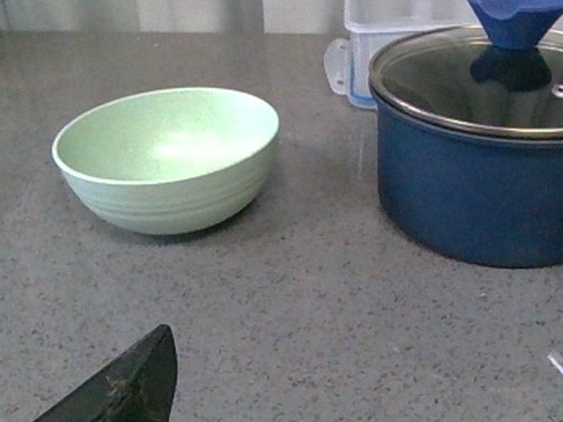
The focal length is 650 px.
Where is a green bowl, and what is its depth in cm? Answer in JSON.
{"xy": [165, 162], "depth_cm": 45.2}
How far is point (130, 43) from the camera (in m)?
0.723
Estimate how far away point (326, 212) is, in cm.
42.3
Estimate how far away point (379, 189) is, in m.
0.422
